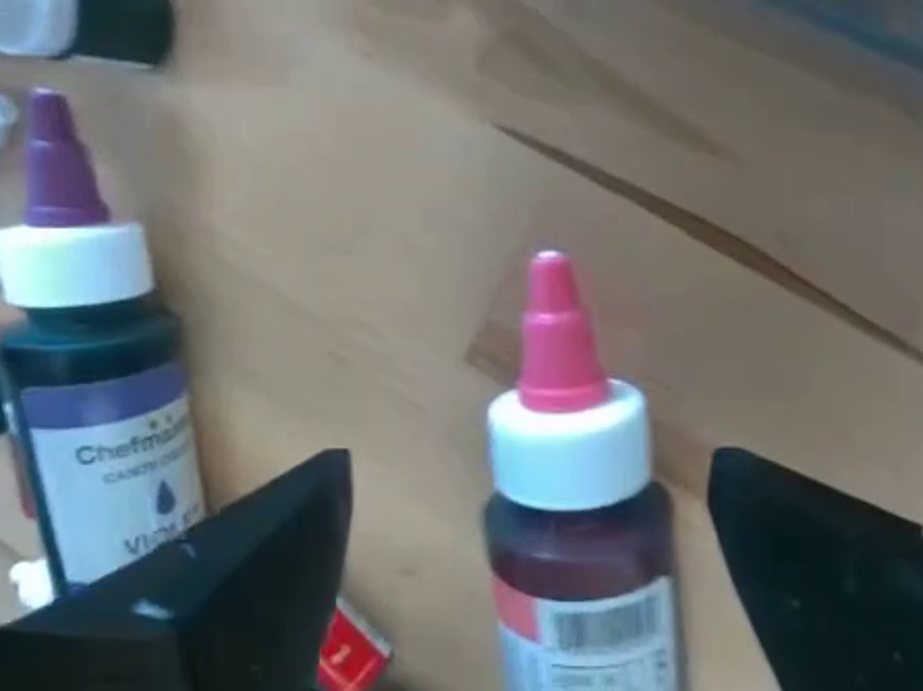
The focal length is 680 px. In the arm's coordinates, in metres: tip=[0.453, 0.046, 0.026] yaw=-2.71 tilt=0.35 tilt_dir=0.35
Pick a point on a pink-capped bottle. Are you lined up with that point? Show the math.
Pink-capped bottle: at (573, 517)
Spot straight below the gripper: (555, 473)
Error right in the image ~ 0.003 m
Error up in the image ~ -0.008 m
Image right, in the arm's axes = (cos(yaw), sin(yaw)) = (cos(-2.71), sin(-2.71)) = (-0.908, -0.418)
Image up, in the arm's axes = (-sin(yaw), cos(yaw)) = (0.418, -0.908)
Move = error right * image right + error up * image up = 0.003 * (-0.908, -0.418) + (-0.008) * (0.418, -0.908) = (-0.006, 0.006) m
Goal = tip + move = (0.453, 0.046) + (-0.006, 0.006) = (0.447, 0.052) m
Length of the move = sqrt((-0.006)**2 + 0.006**2) = 0.008 m
Lined up (within 0.02 m)? 0.008 < 0.02, so yes
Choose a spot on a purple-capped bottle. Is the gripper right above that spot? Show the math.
Purple-capped bottle: at (94, 395)
Spot straight below the gripper: (555, 473)
Error right in the image ~ -0.092 m
Error up in the image ~ 0.005 m
Image right, in the arm's axes = (cos(yaw), sin(yaw)) = (cos(-2.71), sin(-2.71)) = (-0.908, -0.418)
Image up, in the arm's axes = (-sin(yaw), cos(yaw)) = (0.418, -0.908)
Move = error right * image right + error up * image up = -0.092 * (-0.908, -0.418) + 0.005 * (0.418, -0.908) = (0.086, 0.034) m
Goal = tip + move = (0.453, 0.046) + (0.086, 0.034) = (0.539, 0.080) m
Length of the move = sqrt(0.086**2 + 0.034**2) = 0.092 m
Lined up (within 0.02 m)? 0.092 >= 0.02, so no
